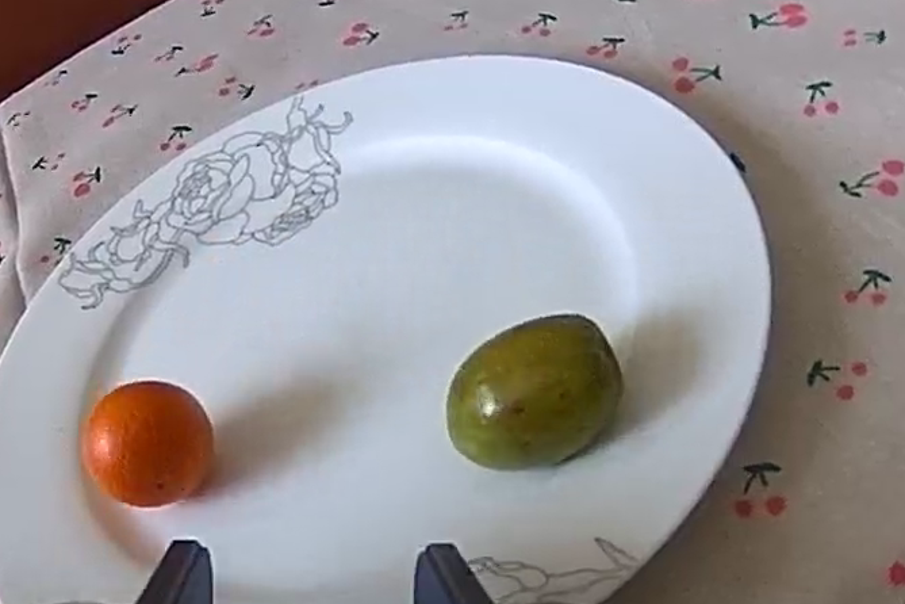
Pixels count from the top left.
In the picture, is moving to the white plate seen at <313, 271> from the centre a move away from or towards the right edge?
away from
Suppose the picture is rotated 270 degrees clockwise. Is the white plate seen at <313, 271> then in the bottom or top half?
bottom
